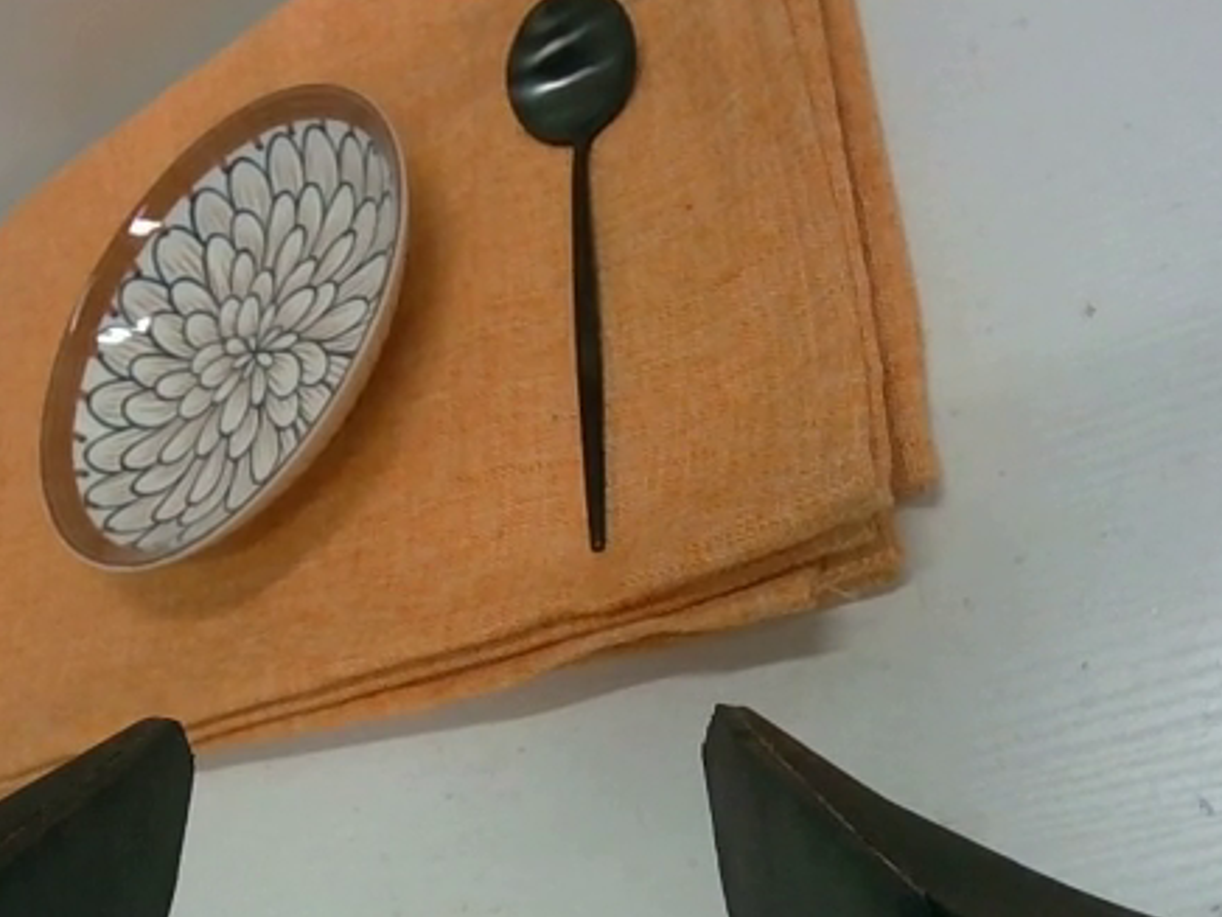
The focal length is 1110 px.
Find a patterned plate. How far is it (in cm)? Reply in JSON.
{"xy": [228, 332], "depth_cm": 45.9}
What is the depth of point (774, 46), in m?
0.32
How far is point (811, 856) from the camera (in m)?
0.10
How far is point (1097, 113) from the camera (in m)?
0.28
